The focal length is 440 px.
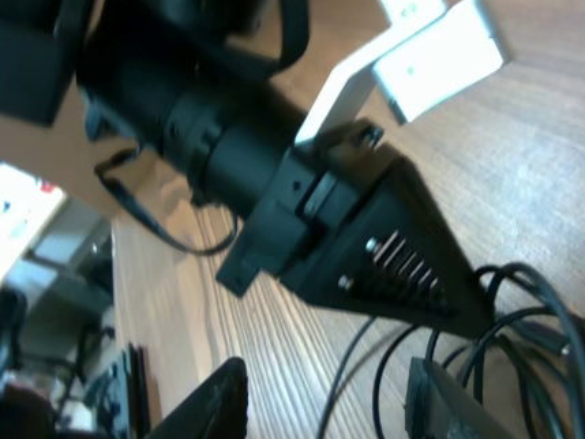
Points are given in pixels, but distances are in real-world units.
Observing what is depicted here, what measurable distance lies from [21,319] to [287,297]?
2.374 meters

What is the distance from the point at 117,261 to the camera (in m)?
0.773

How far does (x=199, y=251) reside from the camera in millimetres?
530

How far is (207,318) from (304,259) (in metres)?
0.343

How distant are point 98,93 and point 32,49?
0.112 ft

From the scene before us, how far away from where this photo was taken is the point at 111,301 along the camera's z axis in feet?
8.406

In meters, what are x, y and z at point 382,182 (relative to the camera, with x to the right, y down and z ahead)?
(0.034, -0.014, 0.162)

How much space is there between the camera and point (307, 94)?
0.559m

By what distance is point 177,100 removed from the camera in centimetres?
18.1

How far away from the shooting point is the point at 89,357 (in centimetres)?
254.3

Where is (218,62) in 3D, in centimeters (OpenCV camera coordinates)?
(-3.0, -6.5, 18.5)

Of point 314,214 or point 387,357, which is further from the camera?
point 387,357

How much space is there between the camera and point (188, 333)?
19.93 inches

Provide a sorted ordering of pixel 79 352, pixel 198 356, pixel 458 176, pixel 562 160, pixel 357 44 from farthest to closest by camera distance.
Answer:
pixel 79 352 > pixel 357 44 > pixel 198 356 > pixel 458 176 > pixel 562 160

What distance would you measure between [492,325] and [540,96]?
209mm

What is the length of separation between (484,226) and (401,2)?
0.621 feet

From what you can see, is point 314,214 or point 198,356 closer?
point 314,214

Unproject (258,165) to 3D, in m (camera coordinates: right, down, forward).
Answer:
(-0.013, -0.021, 0.173)

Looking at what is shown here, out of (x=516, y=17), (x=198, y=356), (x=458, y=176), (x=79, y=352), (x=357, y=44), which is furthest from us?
(x=79, y=352)

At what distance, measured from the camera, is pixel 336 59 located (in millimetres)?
547

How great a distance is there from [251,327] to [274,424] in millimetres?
99

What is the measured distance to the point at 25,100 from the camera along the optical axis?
6.71 inches

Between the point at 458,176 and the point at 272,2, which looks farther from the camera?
the point at 458,176
